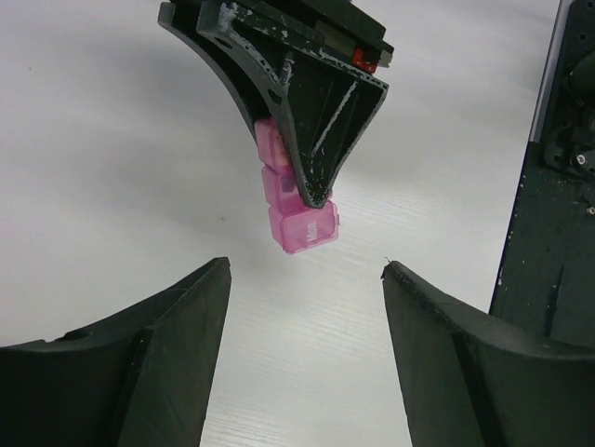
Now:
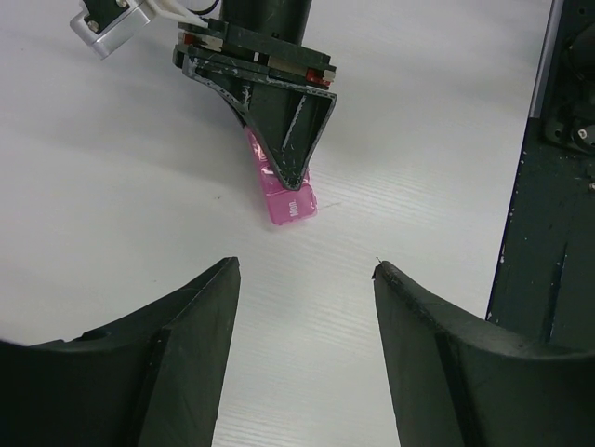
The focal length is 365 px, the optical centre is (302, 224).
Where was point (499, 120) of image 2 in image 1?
[500, 144]
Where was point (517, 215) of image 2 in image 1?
[515, 238]
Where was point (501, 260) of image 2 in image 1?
[499, 282]
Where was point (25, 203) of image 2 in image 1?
[30, 221]
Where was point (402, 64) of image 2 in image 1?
[405, 87]
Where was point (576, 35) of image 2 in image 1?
[576, 62]
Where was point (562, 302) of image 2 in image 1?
[558, 324]
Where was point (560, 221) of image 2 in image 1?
[557, 244]
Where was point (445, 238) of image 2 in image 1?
[444, 261]
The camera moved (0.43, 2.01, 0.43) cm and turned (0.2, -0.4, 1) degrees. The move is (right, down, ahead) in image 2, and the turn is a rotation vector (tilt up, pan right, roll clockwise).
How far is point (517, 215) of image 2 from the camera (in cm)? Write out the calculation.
In image 1: (515, 238)
Lens distortion: small
Without the rotation = (515, 238) rotated by (-0.2, 0.4, -1) degrees = (519, 236)
Disparity in y = 236 - 215 = 21 px
Pixels from centre = 236 - 224 = 12 px
Depth = (focal length * move down - pixels from centre * move ahead) / disparity = (365 * 2.01 - 12 * 0.43) / 21 = (733.65 - 5.16) / 21 = 728.49 / 21 = 34.7 cm
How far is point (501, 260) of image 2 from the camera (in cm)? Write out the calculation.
In image 1: (499, 282)
Lens distortion: small
Without the rotation = (499, 282) rotated by (-0.2, 0.4, -1) degrees = (503, 280)
Disparity in y = 280 - 260 = 20 px
Pixels from centre = 280 - 224 = 56 px
Depth = (focal length * move down - pixels from centre * move ahead) / disparity = (365 * 2.01 - 56 * 0.43) / 20 = (733.65 - 24.08) / 20 = 709.57 / 20 = 35.5 cm
